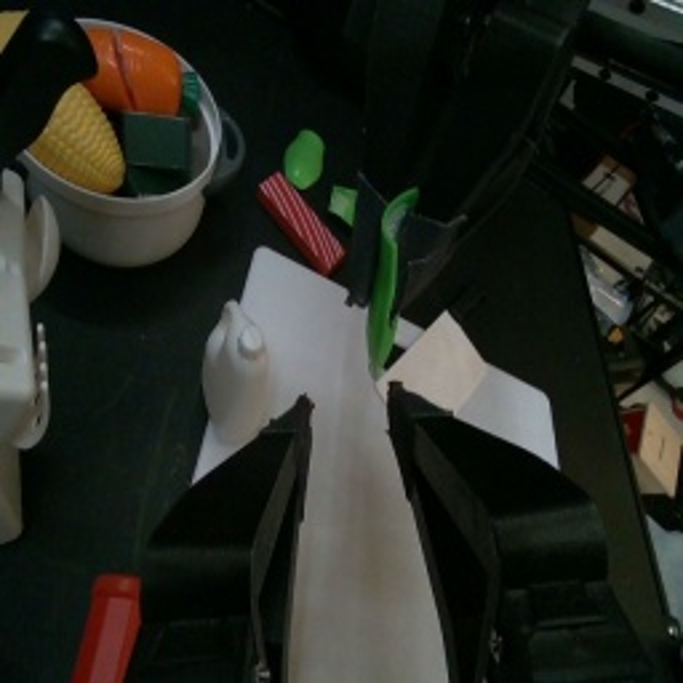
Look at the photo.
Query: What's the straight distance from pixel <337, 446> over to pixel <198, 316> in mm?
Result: 102 mm.
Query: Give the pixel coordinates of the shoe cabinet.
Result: I don't see any shoe cabinet in this image.
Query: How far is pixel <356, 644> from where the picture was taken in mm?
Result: 216 mm.
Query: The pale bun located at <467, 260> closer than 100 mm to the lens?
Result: No pale bun in view, so I can't say.
